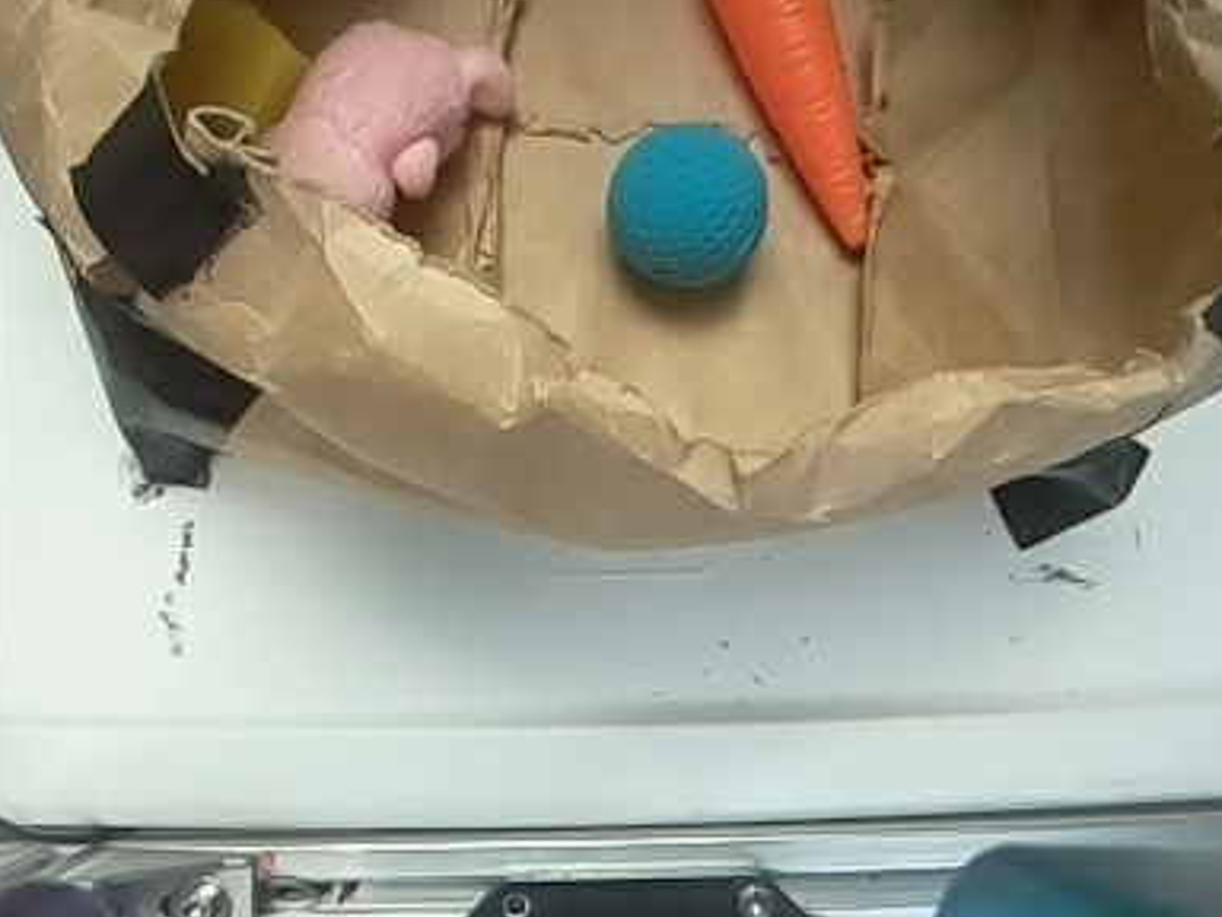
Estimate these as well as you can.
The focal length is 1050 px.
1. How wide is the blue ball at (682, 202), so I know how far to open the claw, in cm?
The blue ball at (682, 202) measures 4.1 cm across.
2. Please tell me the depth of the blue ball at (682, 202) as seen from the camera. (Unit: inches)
From the lens, the blue ball at (682, 202) is about 10.2 in away.
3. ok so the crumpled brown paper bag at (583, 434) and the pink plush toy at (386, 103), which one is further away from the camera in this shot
Between the crumpled brown paper bag at (583, 434) and the pink plush toy at (386, 103), the more distant from the lens is the pink plush toy.
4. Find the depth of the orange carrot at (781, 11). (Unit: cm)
Measured from the camera, the orange carrot at (781, 11) is 26.8 cm away.
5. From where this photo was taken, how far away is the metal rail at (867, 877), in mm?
The metal rail at (867, 877) appears at a camera distance of 277 mm.
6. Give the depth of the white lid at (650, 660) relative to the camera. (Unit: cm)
From the lens, the white lid at (650, 660) is about 28.2 cm away.
